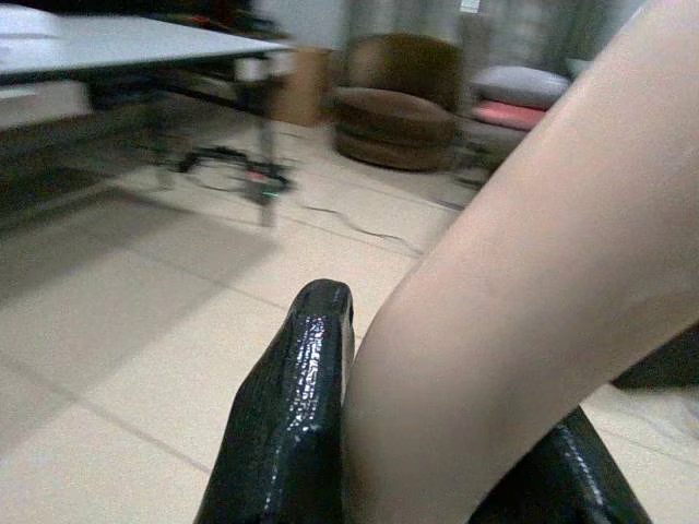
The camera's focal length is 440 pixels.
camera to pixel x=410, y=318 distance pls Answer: 6.0 centimetres or so.
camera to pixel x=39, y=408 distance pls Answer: 88.4 centimetres or so.
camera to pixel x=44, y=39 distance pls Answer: 98.6 centimetres or so.
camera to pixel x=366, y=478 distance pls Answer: 6.1 centimetres or so.
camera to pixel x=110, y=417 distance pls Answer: 88.5 centimetres or so.
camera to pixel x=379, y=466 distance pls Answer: 6.0 centimetres or so.
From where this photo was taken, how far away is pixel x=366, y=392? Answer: Pixel x=366, y=392 sits about 6.1 centimetres away.
